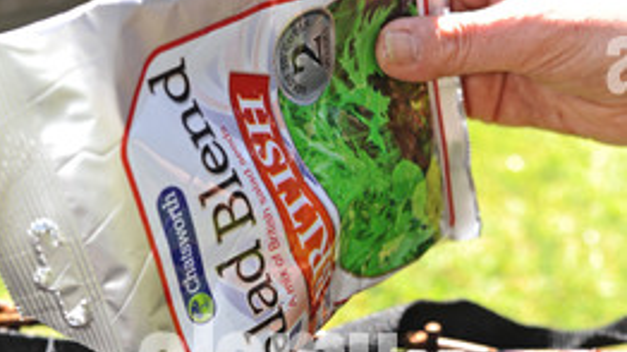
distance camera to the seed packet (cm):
51.3
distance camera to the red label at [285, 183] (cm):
53.3
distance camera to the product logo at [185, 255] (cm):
51.0
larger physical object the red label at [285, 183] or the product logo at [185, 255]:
red label
